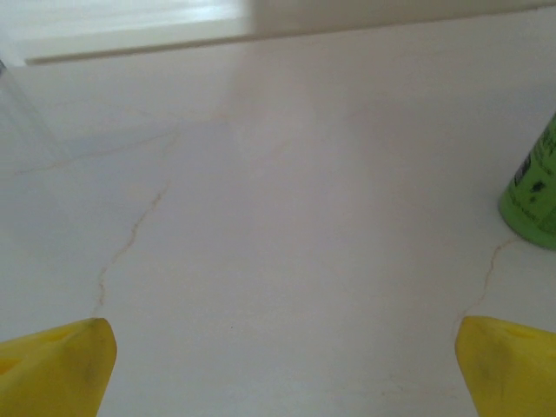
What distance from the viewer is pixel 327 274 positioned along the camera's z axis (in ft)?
0.601

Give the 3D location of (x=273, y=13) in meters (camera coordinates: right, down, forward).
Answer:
(-0.006, -0.224, 0.391)

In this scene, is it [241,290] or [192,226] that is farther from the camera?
[192,226]

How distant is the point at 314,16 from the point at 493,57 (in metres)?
0.197

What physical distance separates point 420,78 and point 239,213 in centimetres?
21.0

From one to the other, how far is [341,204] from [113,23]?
35.4 centimetres

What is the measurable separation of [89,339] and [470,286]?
0.556 feet

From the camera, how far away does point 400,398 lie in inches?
5.61

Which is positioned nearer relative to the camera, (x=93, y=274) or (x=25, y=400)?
(x=25, y=400)

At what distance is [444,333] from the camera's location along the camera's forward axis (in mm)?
158

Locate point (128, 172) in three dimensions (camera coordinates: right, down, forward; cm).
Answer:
(-11.0, -2.6, 24.9)

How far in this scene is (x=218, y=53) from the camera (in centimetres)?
36.2

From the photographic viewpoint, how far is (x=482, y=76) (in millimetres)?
297

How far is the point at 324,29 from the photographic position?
408 millimetres

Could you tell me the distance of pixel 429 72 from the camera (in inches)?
12.12

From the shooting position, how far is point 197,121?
0.932 feet

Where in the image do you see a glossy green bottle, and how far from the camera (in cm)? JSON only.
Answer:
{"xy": [532, 195], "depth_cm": 17.2}

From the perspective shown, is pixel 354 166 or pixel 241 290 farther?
pixel 354 166
